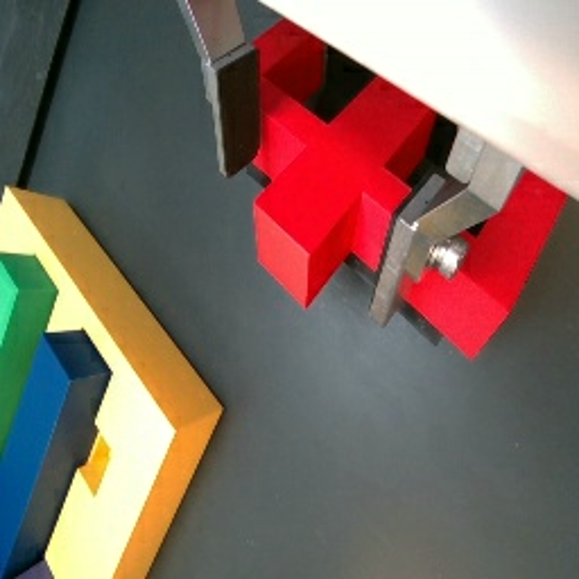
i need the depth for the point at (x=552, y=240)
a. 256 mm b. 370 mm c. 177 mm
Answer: c.
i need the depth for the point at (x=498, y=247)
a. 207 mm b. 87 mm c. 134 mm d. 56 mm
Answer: c.
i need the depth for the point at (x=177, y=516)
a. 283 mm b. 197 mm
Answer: a.
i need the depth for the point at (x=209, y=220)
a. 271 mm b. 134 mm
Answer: a.
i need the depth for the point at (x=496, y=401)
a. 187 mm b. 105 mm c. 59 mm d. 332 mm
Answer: a.
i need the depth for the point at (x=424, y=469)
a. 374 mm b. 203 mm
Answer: b.
